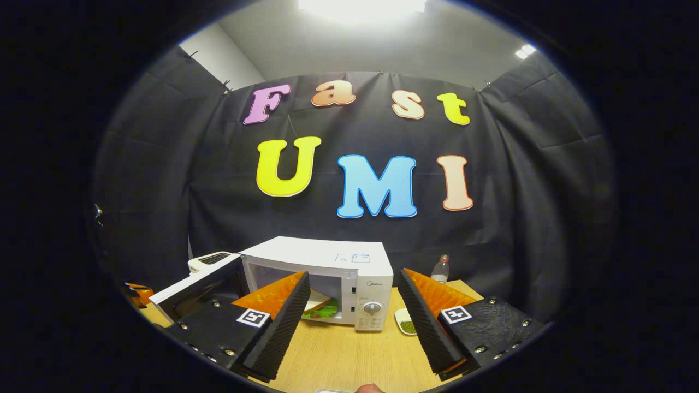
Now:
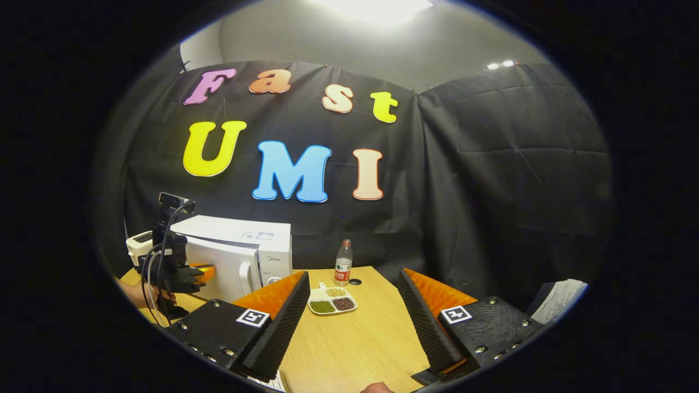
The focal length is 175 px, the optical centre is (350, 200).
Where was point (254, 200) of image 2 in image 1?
[340, 218]
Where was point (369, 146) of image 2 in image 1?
[452, 152]
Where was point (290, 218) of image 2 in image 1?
[380, 235]
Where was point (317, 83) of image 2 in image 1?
[380, 91]
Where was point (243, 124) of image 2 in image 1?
[318, 140]
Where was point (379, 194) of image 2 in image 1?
[469, 203]
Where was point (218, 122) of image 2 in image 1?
[289, 139]
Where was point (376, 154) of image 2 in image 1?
[460, 160]
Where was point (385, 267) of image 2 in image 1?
[474, 280]
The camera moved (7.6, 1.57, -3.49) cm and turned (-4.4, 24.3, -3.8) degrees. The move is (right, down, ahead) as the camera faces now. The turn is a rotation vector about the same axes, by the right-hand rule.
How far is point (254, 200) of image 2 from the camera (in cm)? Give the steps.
In image 1: (340, 218)
Lens distortion: too large to triangulate
Depth: about 66.7 cm
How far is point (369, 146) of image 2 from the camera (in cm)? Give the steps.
In image 1: (452, 152)
Lens distortion: too large to triangulate
Depth: about 85.9 cm
